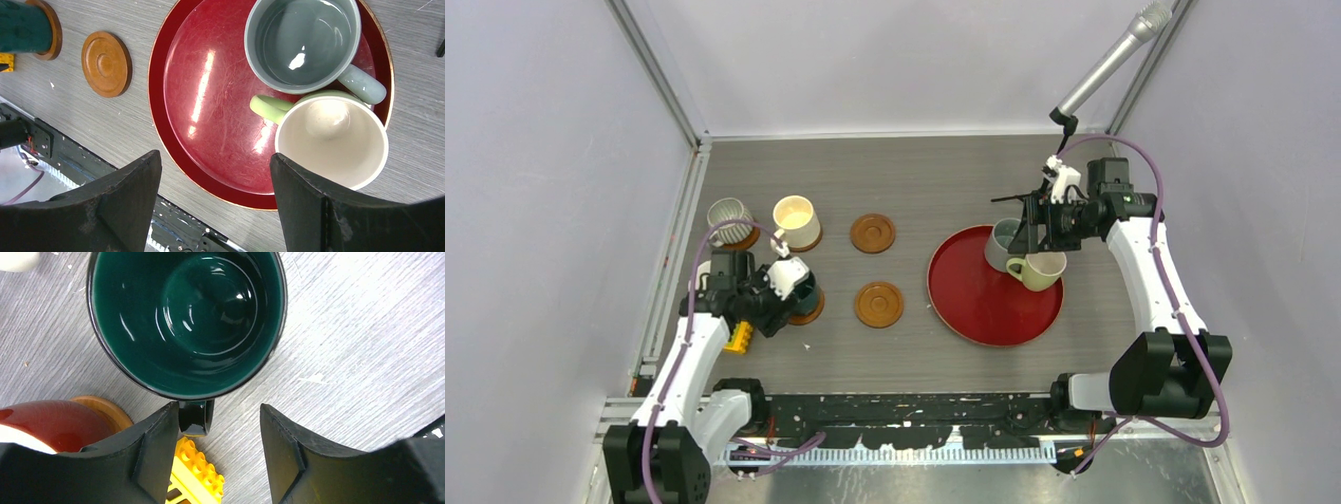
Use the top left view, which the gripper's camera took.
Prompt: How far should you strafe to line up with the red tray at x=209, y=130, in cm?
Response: left by 1.2

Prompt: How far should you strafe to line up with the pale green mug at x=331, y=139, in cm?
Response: right by 13.3

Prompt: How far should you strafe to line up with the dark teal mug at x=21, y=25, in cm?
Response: left by 33.0

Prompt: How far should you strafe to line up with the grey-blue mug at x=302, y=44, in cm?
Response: right by 9.6

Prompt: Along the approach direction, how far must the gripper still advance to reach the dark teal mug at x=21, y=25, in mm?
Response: 295

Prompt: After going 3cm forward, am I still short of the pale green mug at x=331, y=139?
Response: Yes.

